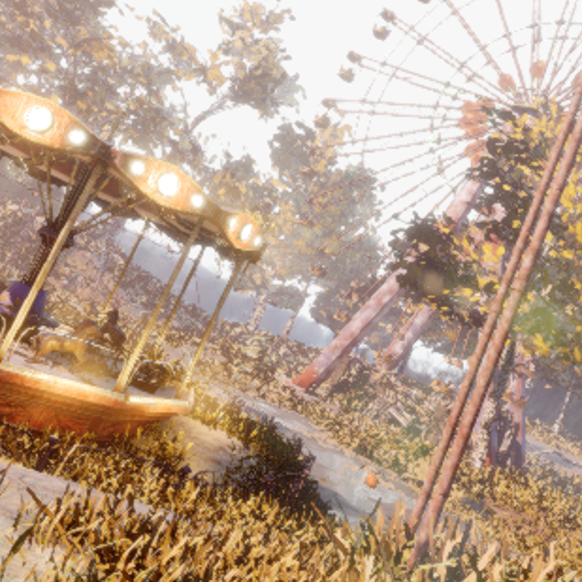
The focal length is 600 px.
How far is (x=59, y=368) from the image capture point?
11483 millimetres

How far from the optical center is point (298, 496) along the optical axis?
1226 centimetres

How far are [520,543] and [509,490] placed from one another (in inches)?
232

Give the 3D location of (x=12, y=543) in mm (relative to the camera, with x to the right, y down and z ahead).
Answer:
(-1936, 1790, 4742)

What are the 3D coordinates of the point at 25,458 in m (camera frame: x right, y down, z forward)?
(-3.58, 2.30, 9.12)

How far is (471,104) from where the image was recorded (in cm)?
4967

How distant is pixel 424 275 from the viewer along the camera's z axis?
28.1 metres

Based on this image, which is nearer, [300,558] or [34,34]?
[300,558]

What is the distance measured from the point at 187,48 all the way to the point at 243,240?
174 feet

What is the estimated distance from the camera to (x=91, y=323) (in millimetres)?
11004

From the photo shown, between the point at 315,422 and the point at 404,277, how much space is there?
9921mm

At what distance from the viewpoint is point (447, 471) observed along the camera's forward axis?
22.9 feet

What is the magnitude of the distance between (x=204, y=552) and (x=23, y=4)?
5552cm

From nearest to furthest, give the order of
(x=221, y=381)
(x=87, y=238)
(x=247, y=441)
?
(x=247, y=441) → (x=221, y=381) → (x=87, y=238)

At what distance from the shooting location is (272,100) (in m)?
66.6

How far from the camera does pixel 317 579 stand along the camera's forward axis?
5503 millimetres

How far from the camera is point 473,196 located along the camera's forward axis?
147 ft

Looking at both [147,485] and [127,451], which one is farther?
[127,451]

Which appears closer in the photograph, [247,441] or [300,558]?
[300,558]

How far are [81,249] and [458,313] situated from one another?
124 ft

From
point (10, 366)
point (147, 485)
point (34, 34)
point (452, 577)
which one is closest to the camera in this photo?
point (452, 577)

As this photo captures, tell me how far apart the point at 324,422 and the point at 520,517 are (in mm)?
13000

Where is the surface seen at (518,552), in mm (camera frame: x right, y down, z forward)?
(8175, 9242, 20849)
